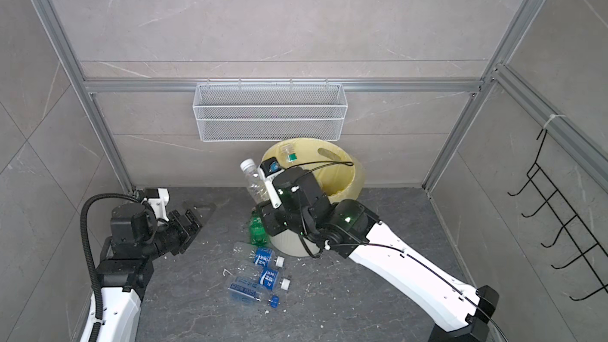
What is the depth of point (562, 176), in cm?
72.4
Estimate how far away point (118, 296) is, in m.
0.489
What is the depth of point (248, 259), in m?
0.977
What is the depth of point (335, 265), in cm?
101.0
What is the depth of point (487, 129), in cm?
95.1
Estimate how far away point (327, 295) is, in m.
0.949
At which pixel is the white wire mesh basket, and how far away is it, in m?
(213, 113), 0.908 m
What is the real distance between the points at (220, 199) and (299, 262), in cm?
40.2
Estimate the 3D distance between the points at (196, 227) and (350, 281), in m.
0.559
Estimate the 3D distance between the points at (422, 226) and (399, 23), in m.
0.655
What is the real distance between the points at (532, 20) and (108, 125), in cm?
125.3
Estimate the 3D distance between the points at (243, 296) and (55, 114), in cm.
70.9
